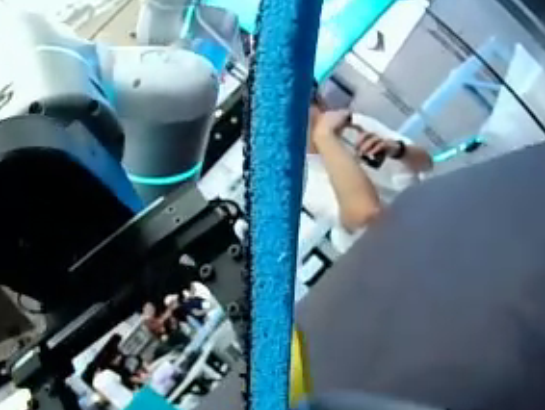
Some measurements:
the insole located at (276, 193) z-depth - 0.05 meters
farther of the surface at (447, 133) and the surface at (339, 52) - the surface at (447, 133)
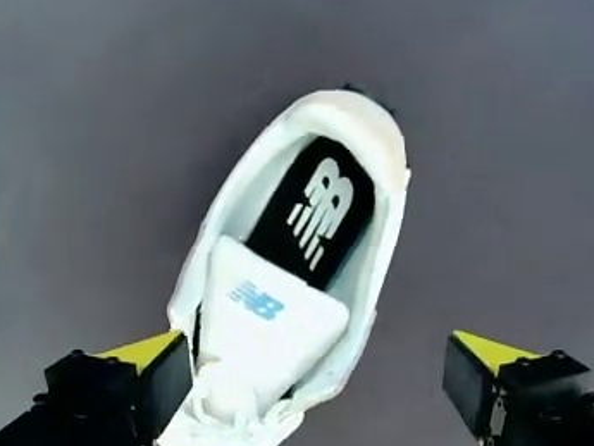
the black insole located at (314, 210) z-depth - 0.21 meters
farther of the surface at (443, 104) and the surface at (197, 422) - the surface at (443, 104)
